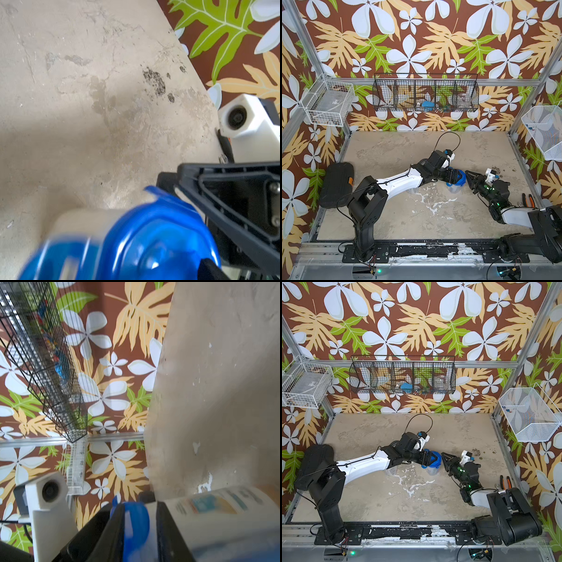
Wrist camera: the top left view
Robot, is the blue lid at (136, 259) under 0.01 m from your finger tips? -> nope
